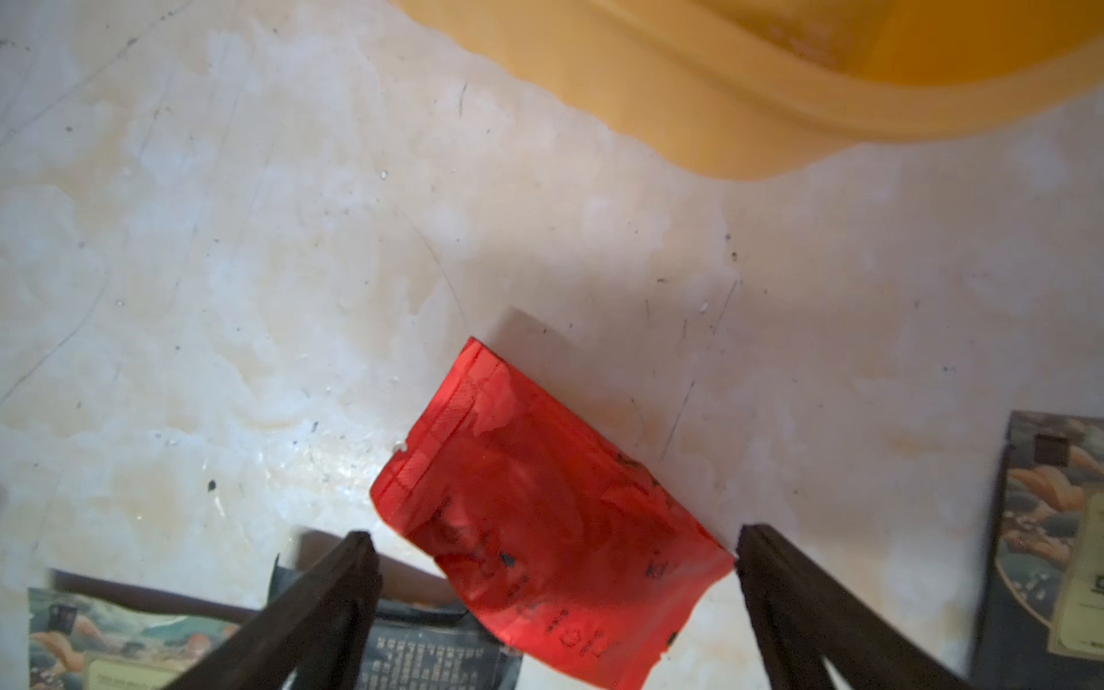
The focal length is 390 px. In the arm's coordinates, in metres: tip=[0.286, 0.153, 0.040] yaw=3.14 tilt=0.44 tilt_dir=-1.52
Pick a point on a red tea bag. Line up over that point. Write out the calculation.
Red tea bag: pixel (580, 564)
Going straight down, the gripper lands at: (557, 545)
Gap right in the picture ~ 0.006 m
Gap up in the picture ~ -0.006 m
Picture right, in the arm's axes = (cos(yaw), sin(yaw)) = (cos(3.14), sin(3.14)) = (-1.000, 0.002)
Picture up, in the arm's axes = (-sin(yaw), cos(yaw)) = (-0.002, -1.000)
Move = gap right * picture right + gap up * picture up = 0.006 * (-1.000, 0.002) + (-0.006) * (-0.002, -1.000) = (-0.006, 0.006) m
Goal = tip + move = (0.286, 0.153) + (-0.006, 0.006) = (0.280, 0.159) m
Distance to move = sqrt((-0.006)**2 + 0.006**2) = 0.008 m
Lined up before moving (within 0.02 m)? 0.008 < 0.02, so yes
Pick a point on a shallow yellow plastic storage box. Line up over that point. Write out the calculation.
Shallow yellow plastic storage box: pixel (753, 77)
Going straight down, the gripper lands at: (557, 545)
Gap right in the picture ~ 0.028 m
Gap up in the picture ~ 0.086 m
Picture right, in the arm's axes = (cos(yaw), sin(yaw)) = (cos(3.14), sin(3.14)) = (-1.000, 0.002)
Picture up, in the arm's axes = (-sin(yaw), cos(yaw)) = (-0.002, -1.000)
Move = gap right * picture right + gap up * picture up = 0.028 * (-1.000, 0.002) + 0.086 * (-0.002, -1.000) = (-0.028, -0.086) m
Goal = tip + move = (0.286, 0.153) + (-0.028, -0.086) = (0.258, 0.067) m
Distance to move = sqrt((-0.028)**2 + (-0.086)**2) = 0.090 m
Lined up before moving (within 0.02 m)? 0.090 >= 0.02, so no
